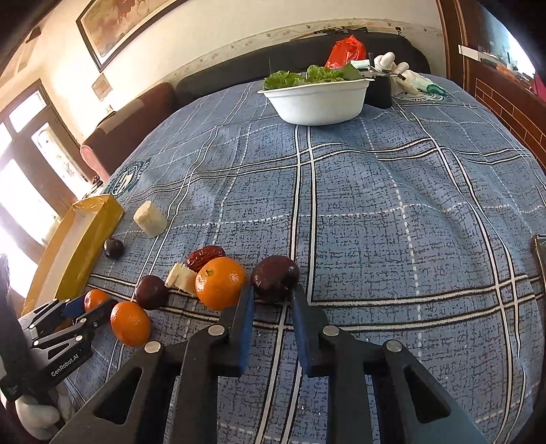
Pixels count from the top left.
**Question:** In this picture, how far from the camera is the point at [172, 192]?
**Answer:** 25.6 cm

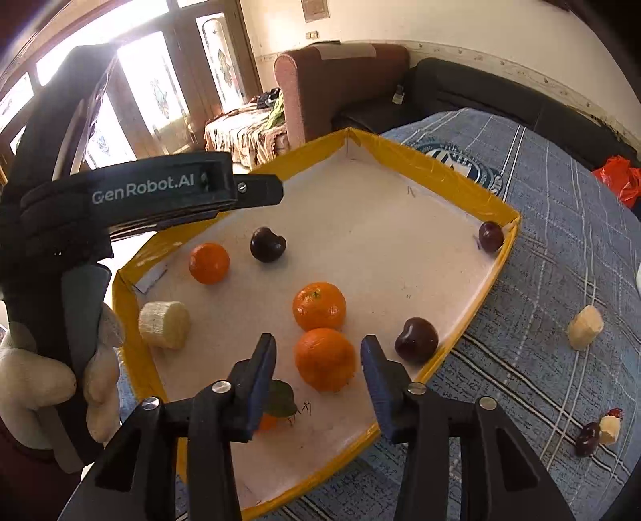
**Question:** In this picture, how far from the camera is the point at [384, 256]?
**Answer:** 20.1 cm

